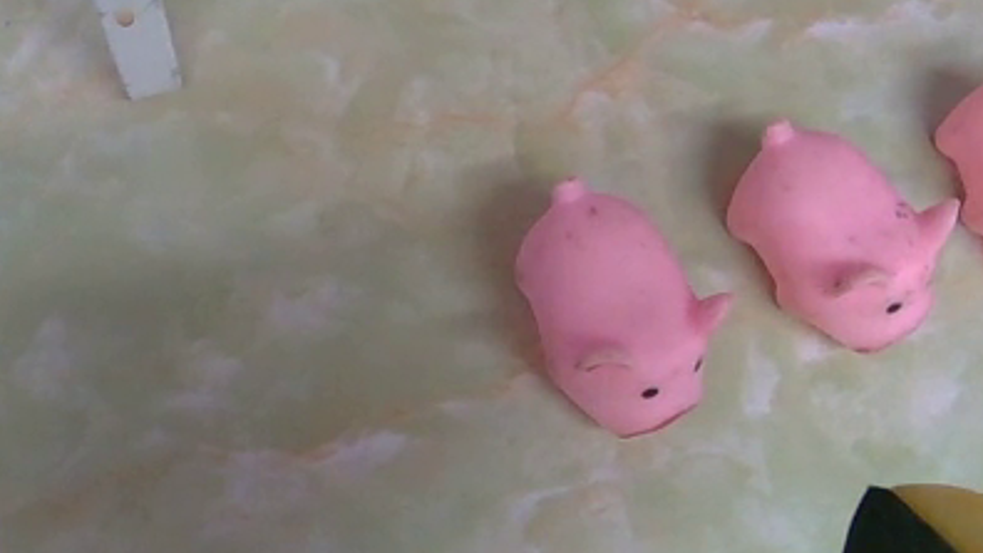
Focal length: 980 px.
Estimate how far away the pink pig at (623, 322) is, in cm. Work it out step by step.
True size: about 4.4 cm
Endpoints: (528, 230), (699, 396)
Apparent size = sqrt((699 - 528)^2 + (396 - 230)^2) = 238 px
Depth = focal length * true size / apparent size = 980 * 4.4 / 238 = 18.1 cm
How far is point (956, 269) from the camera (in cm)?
21.8
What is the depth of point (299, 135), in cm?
21.1
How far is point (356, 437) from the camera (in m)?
0.189
